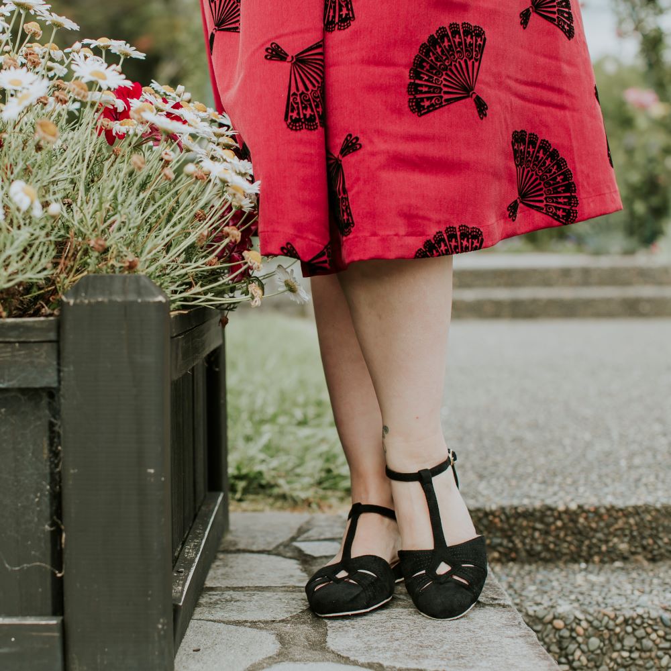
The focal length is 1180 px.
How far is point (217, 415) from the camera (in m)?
1.608
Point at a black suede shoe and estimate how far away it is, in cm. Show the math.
Position in the image: (428, 561)
Opposite edges: (427, 468), (452, 618)
Size in pixels = √((452 - 427)² + (618 - 468)²) = 152 px
True size ≈ 17.0 cm
Depth = focal length × true size / size in pixels = 1180 × 17.0 / 152 = 132.0 cm
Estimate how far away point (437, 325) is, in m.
1.317
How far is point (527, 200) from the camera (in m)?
1.320
